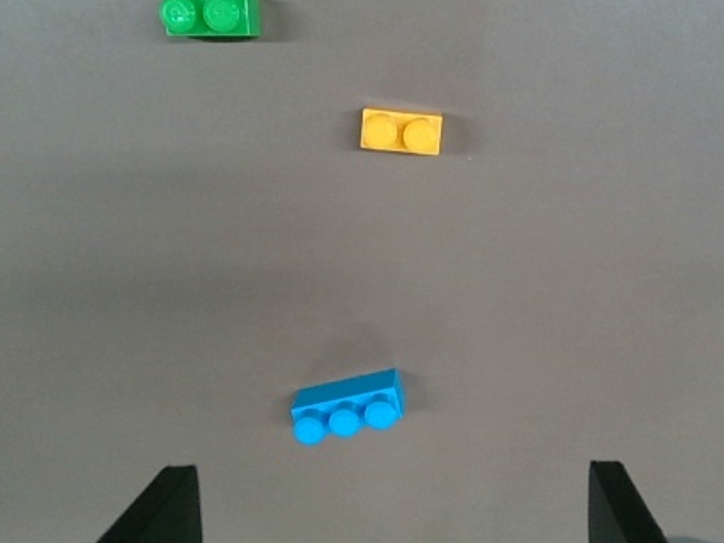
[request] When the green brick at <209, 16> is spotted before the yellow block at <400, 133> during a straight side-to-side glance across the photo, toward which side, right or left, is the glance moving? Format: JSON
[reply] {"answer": "right"}
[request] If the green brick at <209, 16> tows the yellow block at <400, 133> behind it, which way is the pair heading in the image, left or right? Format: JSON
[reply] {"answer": "left"}
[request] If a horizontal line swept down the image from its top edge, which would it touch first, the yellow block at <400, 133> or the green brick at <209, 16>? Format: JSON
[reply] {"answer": "the green brick"}
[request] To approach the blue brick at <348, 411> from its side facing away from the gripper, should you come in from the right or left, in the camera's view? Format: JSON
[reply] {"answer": "left"}
